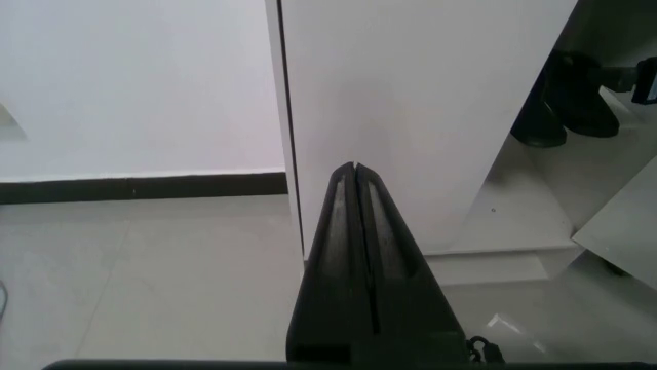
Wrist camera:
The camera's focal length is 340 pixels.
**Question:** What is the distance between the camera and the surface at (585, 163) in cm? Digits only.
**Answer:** 45.6

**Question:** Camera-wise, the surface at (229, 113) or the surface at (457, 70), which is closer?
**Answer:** surface at (457, 70)

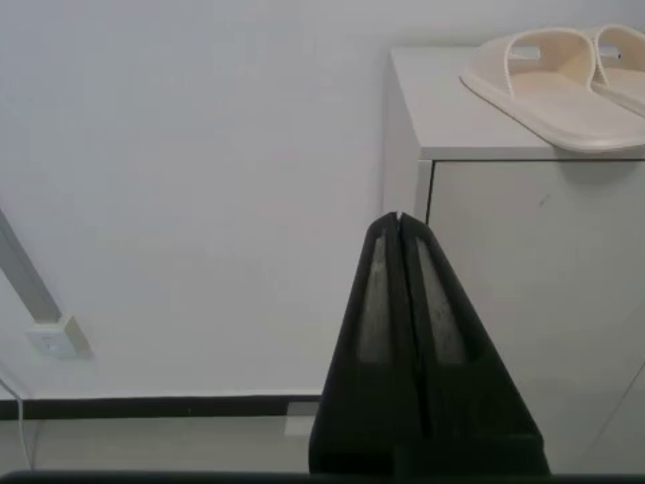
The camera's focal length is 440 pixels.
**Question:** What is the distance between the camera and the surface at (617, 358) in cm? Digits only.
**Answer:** 35.4

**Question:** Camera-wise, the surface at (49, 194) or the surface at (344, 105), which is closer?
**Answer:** surface at (344, 105)

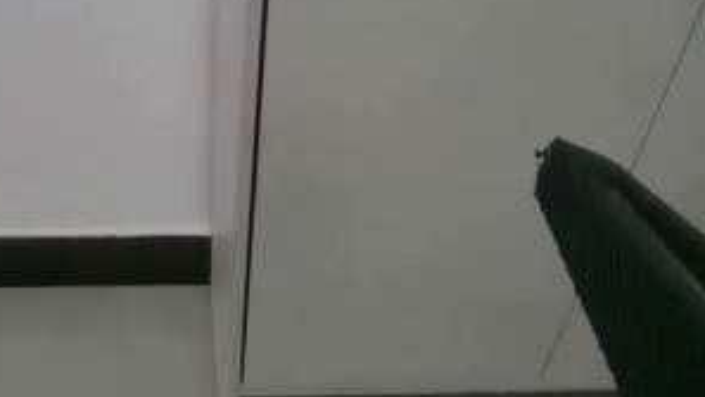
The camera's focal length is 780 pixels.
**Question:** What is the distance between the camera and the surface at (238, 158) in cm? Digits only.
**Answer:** 40.3

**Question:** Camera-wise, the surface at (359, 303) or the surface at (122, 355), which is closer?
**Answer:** surface at (359, 303)

